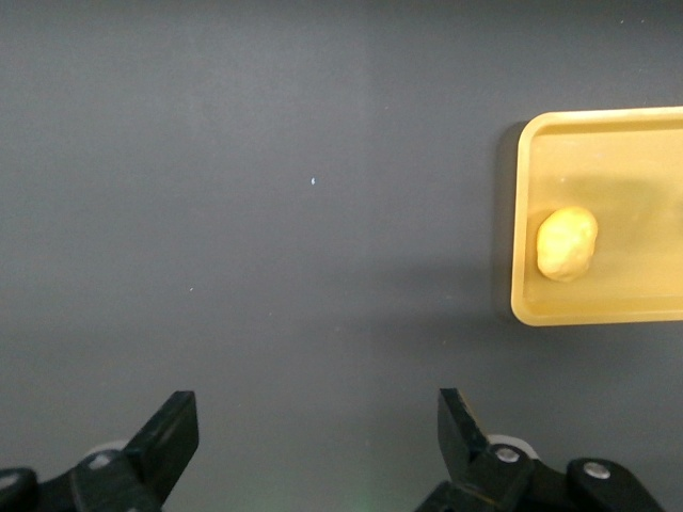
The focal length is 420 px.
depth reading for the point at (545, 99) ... 0.498 m.
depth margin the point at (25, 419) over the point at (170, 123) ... 0.096 m.
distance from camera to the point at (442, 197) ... 0.526 m.
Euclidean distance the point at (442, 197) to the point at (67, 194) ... 0.481 m.
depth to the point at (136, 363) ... 0.581 m.
